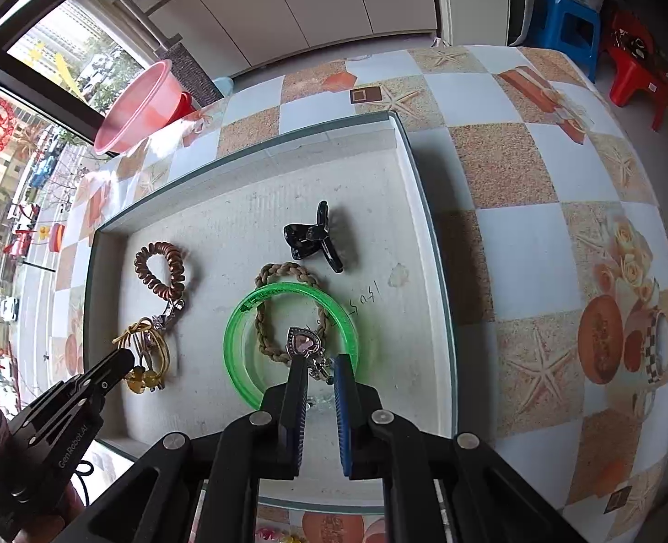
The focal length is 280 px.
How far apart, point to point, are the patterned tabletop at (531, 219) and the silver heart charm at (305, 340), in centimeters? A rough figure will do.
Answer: 15 centimeters.
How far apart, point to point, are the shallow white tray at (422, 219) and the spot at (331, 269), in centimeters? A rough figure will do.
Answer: 6 centimeters.
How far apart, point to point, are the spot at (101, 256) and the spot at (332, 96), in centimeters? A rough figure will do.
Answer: 26 centimeters.
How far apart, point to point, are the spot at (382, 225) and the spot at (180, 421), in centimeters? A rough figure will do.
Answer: 20 centimeters.
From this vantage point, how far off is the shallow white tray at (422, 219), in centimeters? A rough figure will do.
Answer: 13 centimeters.
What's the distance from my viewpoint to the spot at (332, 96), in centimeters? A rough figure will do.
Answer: 20 centimeters.
